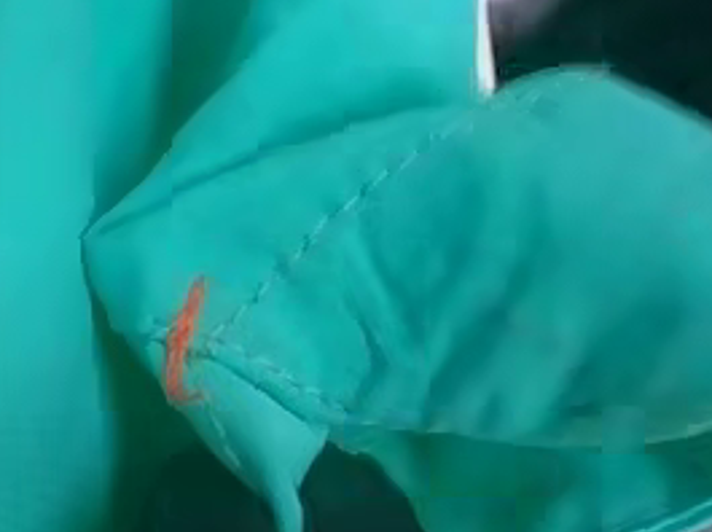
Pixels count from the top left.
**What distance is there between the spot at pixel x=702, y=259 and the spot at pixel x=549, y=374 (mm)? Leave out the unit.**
16

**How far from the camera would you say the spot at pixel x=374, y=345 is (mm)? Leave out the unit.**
91

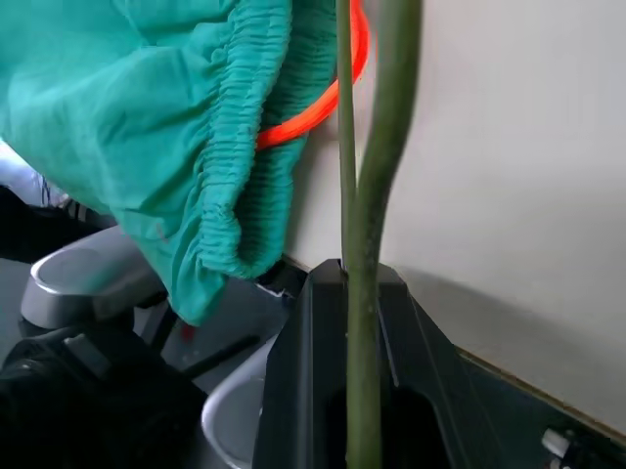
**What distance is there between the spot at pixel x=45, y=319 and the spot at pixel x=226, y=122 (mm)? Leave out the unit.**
286

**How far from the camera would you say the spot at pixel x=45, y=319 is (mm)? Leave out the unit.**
310

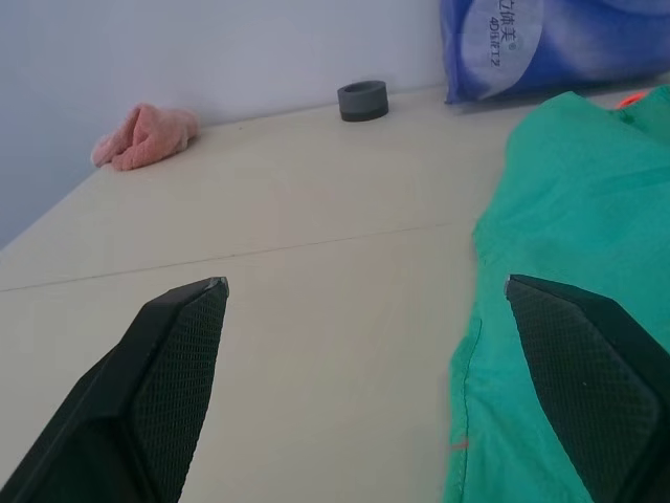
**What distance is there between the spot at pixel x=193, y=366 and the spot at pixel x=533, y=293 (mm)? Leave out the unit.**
73

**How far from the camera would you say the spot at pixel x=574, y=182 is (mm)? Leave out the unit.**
222

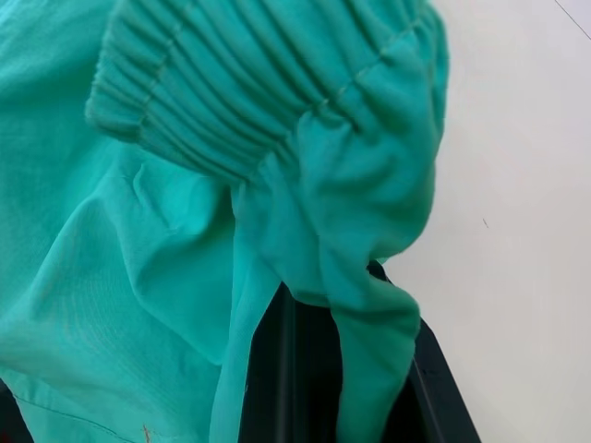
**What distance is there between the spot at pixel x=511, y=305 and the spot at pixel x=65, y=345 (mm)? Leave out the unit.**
200

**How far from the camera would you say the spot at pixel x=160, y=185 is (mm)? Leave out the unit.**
98

